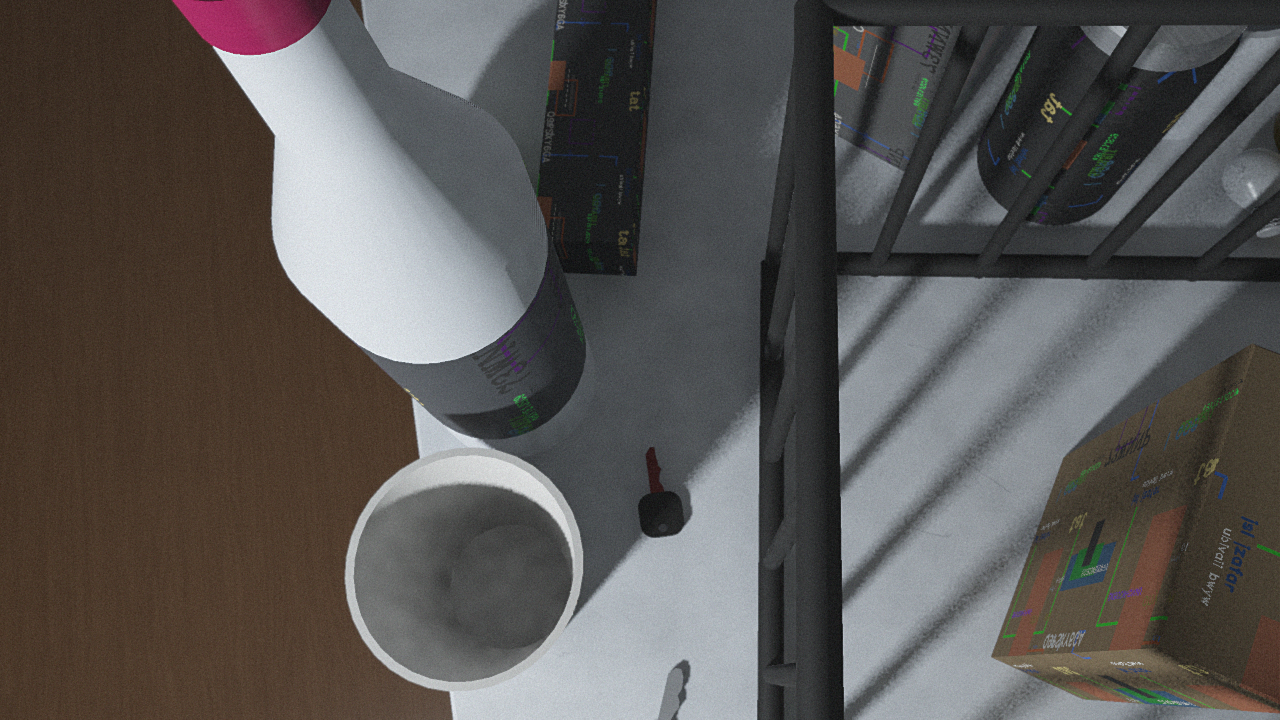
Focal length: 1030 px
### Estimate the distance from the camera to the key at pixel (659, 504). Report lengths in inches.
~17.8 inches

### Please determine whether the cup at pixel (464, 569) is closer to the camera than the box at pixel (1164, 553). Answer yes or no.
no

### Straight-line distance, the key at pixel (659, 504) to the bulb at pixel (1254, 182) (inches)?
~11.9 inches

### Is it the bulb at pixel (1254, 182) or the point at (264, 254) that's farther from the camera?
the point at (264, 254)

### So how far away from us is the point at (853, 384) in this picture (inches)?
~18.4 inches

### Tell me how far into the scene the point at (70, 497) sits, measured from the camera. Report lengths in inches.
~45.6 inches

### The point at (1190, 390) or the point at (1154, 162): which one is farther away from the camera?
the point at (1154, 162)

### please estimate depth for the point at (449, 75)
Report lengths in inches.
~20.7 inches

